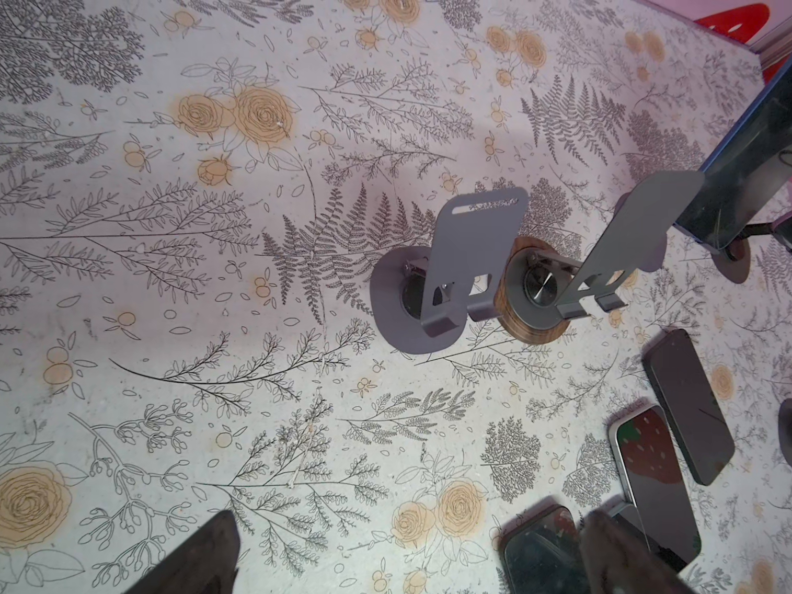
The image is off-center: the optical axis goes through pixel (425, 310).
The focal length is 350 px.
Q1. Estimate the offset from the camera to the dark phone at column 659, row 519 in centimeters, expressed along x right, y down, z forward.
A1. [23.4, 16.8, 33.3]

